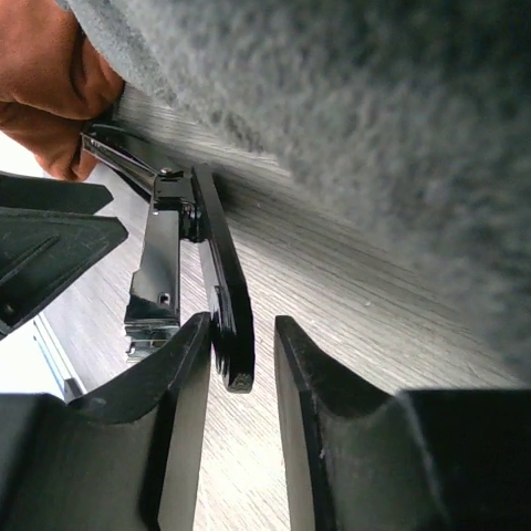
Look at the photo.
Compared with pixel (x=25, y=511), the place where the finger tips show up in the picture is higher.
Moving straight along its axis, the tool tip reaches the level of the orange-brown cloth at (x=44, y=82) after 21.2 cm.
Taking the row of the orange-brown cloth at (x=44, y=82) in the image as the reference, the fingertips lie below it.
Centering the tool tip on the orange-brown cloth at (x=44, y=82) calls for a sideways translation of 14.0 cm to the left.
